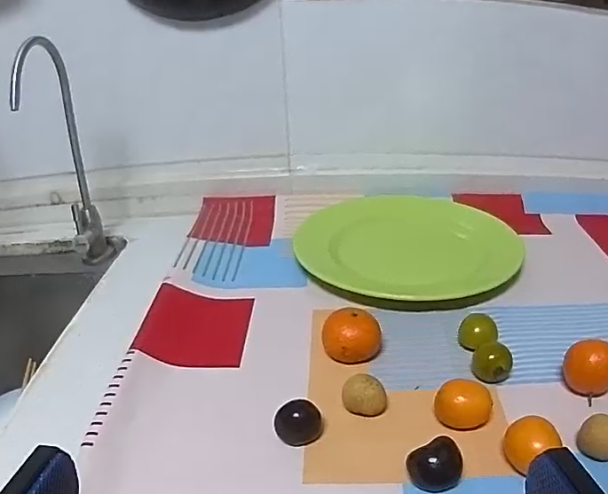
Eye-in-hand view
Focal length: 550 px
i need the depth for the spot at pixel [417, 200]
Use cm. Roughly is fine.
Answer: 60 cm from the camera.
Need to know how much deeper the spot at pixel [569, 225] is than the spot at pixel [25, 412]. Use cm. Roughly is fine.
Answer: Estimated 24 cm.
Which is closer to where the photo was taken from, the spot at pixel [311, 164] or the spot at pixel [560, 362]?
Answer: The spot at pixel [560, 362] is closer to the camera.
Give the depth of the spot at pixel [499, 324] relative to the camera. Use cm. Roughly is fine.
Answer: Close to 41 cm.
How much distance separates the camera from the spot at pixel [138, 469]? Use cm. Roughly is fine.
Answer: It's 29 cm away.
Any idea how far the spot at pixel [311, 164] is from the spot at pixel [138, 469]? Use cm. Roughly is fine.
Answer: Roughly 43 cm.
